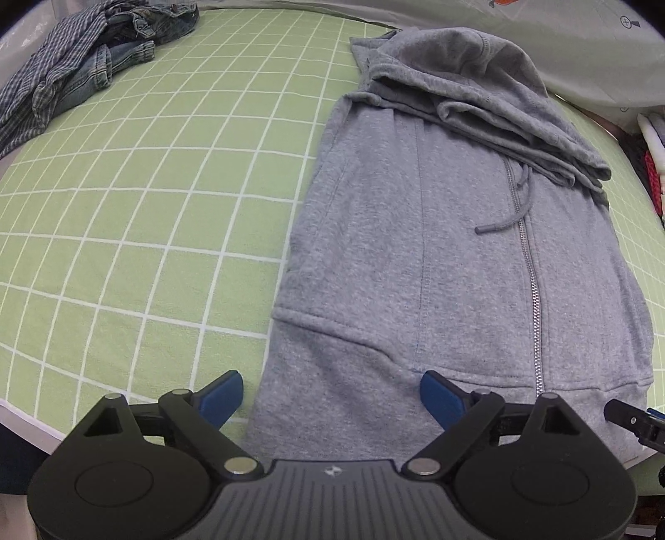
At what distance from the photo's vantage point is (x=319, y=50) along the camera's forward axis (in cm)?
31.5

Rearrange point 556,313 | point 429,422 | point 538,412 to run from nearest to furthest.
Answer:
point 538,412, point 429,422, point 556,313

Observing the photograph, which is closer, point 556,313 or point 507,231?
point 556,313

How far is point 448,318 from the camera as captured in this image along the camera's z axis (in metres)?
0.183

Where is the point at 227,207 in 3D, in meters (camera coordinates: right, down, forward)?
(-0.074, -0.068, 0.205)

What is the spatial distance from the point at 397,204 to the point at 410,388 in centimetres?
12.5

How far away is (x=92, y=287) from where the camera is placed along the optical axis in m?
0.169

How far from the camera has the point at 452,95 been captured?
0.229 metres

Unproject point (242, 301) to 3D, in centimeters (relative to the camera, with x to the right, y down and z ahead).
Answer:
(-5.4, 0.0, 18.2)

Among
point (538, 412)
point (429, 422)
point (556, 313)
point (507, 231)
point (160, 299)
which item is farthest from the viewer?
point (507, 231)

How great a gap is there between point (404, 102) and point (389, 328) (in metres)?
0.226

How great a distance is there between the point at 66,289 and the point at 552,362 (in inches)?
14.27

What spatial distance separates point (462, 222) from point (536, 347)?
0.360 ft

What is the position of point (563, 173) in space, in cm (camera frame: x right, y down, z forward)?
(26.5, -14.8, 25.7)

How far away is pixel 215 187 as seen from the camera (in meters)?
0.209

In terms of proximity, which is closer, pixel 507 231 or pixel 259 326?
pixel 259 326

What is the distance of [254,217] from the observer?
20.4cm

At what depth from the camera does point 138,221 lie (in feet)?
0.628

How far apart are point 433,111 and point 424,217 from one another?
137mm

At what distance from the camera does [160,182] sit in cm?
20.6

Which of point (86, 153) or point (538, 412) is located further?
point (86, 153)

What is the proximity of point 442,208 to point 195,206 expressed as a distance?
0.606 feet

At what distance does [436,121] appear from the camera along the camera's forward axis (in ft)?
0.839
